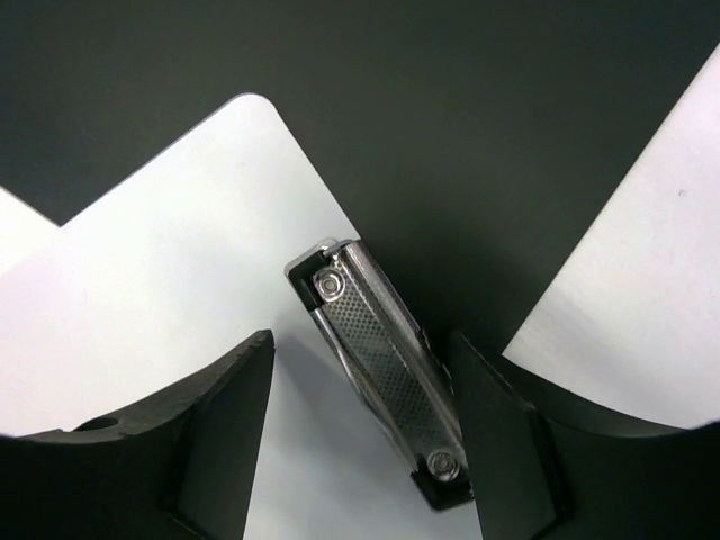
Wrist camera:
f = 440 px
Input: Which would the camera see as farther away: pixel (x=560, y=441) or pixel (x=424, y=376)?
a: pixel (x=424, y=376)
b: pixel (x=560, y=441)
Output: a
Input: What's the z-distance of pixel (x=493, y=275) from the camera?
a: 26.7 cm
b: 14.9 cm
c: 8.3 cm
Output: b
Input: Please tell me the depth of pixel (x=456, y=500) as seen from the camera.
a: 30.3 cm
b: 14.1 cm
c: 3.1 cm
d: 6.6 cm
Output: b
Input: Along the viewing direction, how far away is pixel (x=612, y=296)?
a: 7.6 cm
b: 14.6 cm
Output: b
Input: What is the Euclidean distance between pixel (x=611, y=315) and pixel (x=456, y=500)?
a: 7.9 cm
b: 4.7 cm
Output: a
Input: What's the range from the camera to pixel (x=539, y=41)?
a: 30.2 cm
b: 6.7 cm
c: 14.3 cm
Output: c
